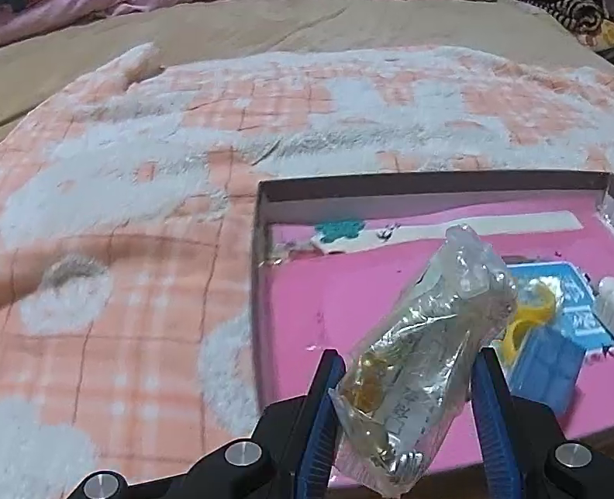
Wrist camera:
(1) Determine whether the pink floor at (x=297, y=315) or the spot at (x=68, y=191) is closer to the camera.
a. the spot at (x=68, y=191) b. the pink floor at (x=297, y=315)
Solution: b
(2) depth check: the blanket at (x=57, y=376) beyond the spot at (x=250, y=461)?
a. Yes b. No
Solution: a
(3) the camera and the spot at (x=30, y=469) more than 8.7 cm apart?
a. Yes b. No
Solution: a
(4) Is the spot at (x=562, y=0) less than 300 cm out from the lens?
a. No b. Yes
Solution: b
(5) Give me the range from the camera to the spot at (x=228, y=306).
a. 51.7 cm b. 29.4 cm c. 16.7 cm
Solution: b
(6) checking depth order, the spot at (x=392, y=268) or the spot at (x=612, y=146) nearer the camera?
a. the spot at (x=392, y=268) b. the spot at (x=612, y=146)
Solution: a
